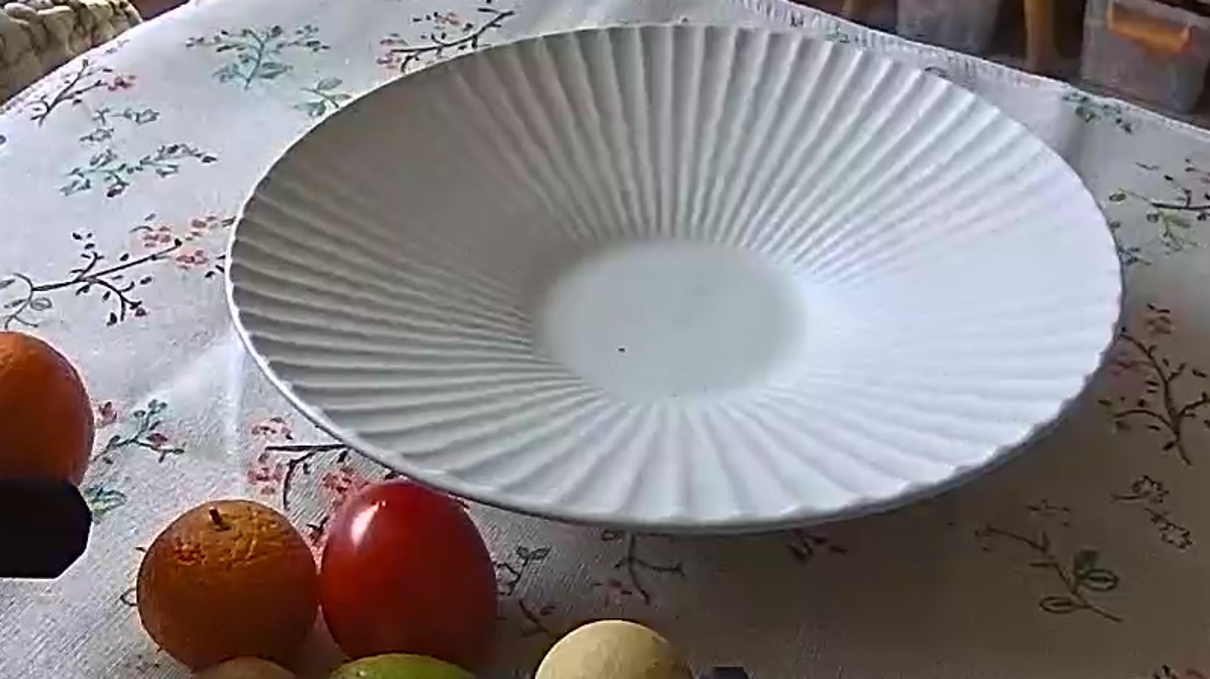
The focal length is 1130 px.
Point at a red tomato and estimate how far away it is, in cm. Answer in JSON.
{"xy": [407, 579], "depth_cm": 19.8}
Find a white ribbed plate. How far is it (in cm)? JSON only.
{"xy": [625, 278], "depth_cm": 29.8}
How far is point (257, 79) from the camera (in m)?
0.394
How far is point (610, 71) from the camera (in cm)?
33.0
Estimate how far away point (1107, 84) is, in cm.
110.8
